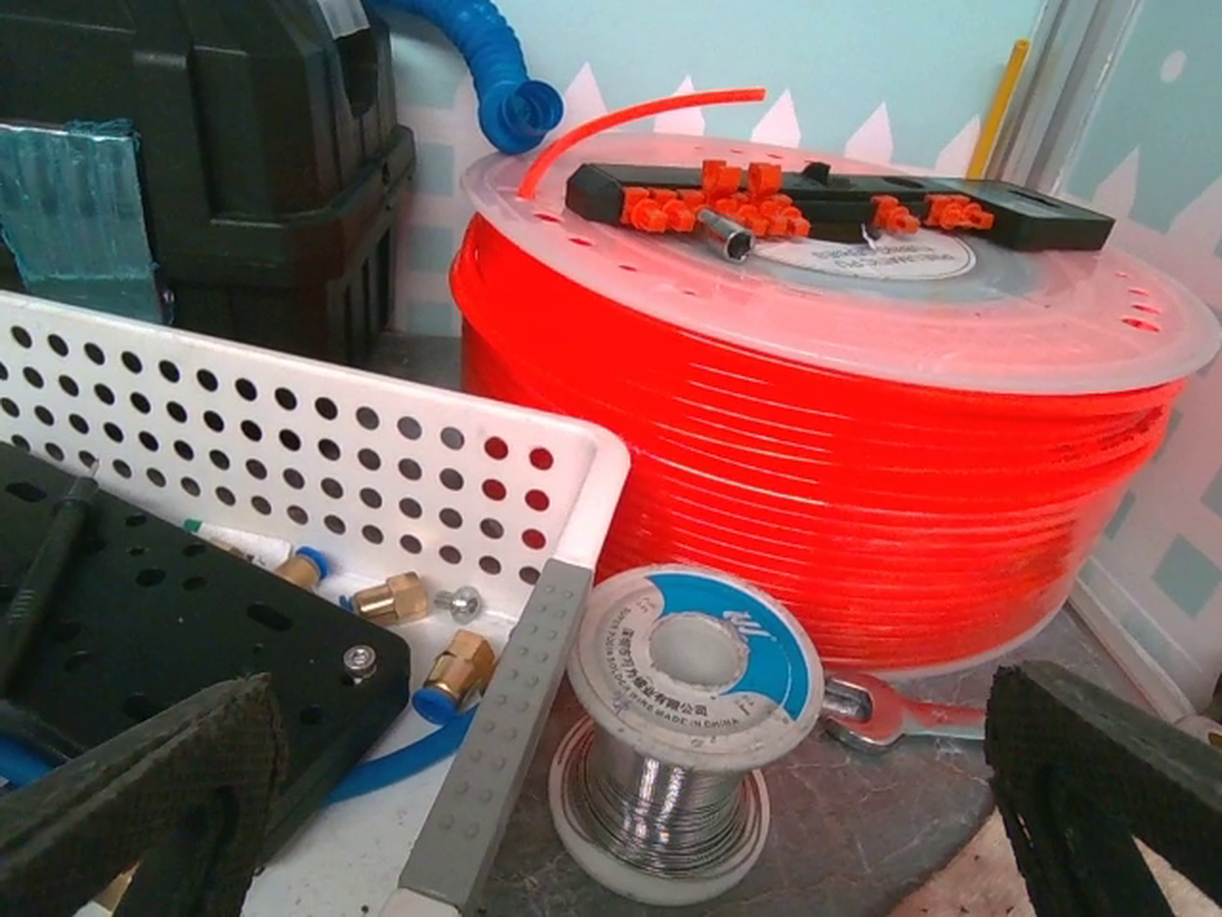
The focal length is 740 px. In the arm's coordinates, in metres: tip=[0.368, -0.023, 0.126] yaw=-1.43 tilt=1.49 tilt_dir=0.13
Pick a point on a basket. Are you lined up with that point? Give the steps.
Basket: at (287, 449)
Spot straight below the gripper: (611, 717)
Offset right in the image: about -0.107 m
Offset up in the image: about 0.150 m
Image right, in the arm's axes = (cos(yaw), sin(yaw)) = (cos(-1.43), sin(-1.43)) = (0.140, -0.990)
Image up, in the arm's axes = (-sin(yaw), cos(yaw)) = (0.990, 0.140)
Move = offset right * image right + offset up * image up = -0.107 * (0.140, -0.990) + 0.150 * (0.990, 0.140) = (0.134, 0.127) m
Goal = tip + move = (0.368, -0.023) + (0.134, 0.127) = (0.502, 0.104) m
Distance to move = sqrt(0.134^2 + 0.127^2) = 0.185 m
Lined up (within 0.02 m)? 0.185 >= 0.02, so no
